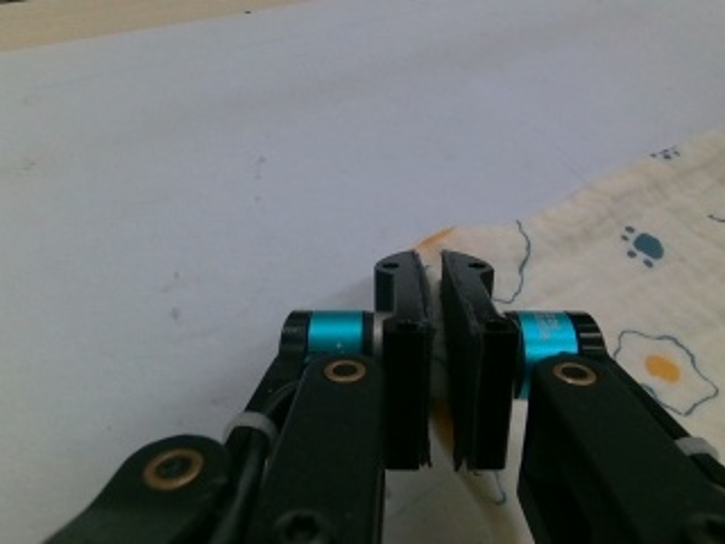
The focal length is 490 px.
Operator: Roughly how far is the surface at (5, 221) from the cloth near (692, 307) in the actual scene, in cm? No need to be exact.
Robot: 21
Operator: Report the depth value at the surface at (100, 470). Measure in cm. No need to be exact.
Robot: 11
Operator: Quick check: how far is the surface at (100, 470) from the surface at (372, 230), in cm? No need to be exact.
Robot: 10
